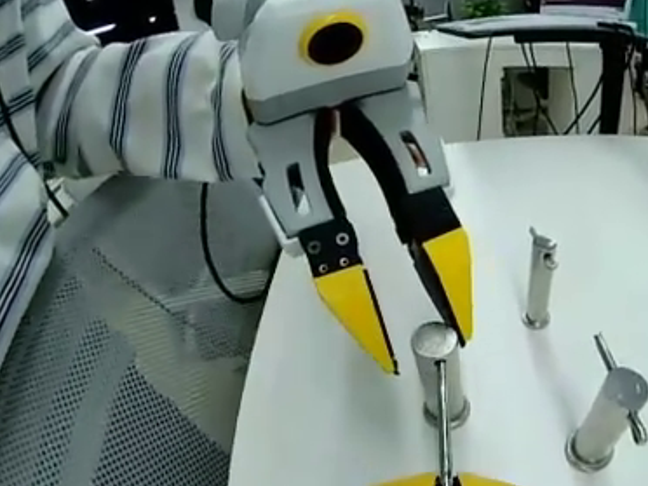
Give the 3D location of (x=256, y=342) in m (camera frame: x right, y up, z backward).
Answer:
(-0.053, -0.073, -0.273)

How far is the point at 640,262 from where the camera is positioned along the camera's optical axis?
0.210m

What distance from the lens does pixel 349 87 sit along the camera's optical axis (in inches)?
6.32

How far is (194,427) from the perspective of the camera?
9.17 inches

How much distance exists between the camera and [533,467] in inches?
5.19

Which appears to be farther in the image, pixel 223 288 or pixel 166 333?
pixel 223 288

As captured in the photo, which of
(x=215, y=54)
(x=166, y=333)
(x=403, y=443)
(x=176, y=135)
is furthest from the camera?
(x=166, y=333)

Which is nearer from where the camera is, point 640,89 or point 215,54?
point 215,54

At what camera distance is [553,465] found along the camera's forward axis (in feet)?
0.421

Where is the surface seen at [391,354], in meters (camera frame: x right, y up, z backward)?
(0.026, -0.045, -0.143)

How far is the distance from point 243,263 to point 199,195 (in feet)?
0.259

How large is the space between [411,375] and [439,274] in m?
0.088

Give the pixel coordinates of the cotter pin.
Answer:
(445,429)

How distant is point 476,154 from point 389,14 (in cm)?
34.4

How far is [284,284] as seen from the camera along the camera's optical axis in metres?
0.319

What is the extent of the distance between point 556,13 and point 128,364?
2.727 feet

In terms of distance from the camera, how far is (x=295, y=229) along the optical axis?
0.521ft

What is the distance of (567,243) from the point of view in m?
0.253
